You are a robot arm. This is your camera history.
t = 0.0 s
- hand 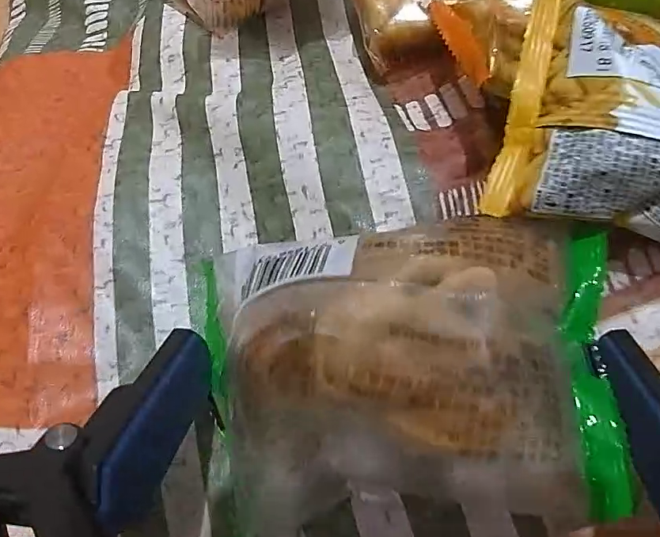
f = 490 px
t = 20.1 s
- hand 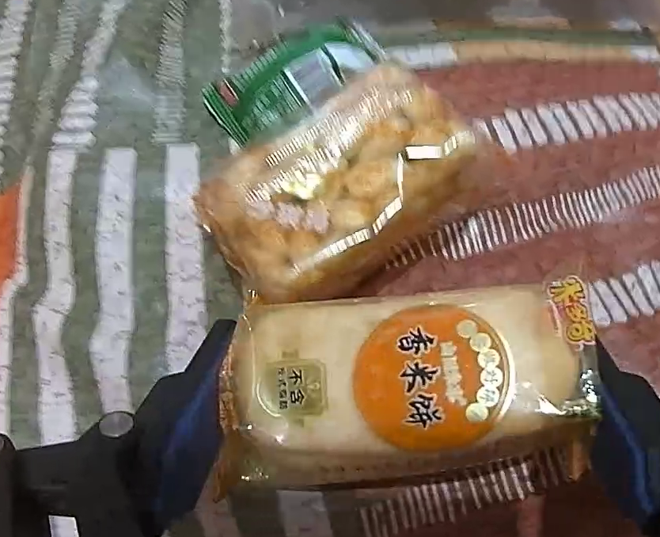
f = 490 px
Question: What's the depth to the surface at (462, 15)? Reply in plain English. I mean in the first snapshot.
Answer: The z-distance from the camera to the surface at (462, 15) is 13.1 cm.

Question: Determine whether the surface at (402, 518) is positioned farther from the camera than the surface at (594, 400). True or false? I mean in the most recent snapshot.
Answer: True.

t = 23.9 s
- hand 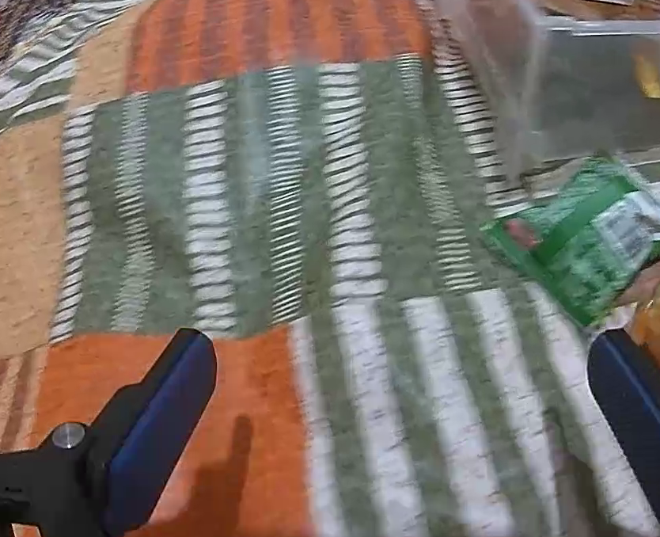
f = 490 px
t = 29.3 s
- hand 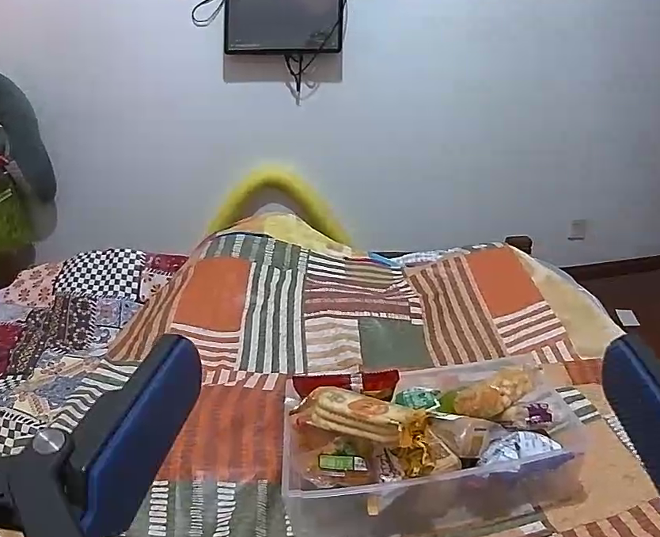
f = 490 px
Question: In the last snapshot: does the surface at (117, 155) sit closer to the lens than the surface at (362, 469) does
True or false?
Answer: False.

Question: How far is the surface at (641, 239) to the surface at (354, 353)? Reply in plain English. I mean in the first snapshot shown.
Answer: The vector from the surface at (641, 239) to the surface at (354, 353) has a length of 8.5 cm.

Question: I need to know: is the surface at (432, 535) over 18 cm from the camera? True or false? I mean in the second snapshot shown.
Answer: False.

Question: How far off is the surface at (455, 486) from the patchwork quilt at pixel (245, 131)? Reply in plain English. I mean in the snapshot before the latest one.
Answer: The patchwork quilt at pixel (245, 131) and the surface at (455, 486) are 16.8 cm apart.

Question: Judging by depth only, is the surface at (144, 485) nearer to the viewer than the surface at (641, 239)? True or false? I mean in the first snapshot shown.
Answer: True.

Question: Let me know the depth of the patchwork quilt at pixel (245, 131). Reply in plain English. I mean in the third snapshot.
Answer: The patchwork quilt at pixel (245, 131) is at a depth of 21.3 cm.

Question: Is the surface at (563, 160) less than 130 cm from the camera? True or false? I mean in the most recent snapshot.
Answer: False.

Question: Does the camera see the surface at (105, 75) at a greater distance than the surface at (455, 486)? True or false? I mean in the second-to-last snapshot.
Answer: True.

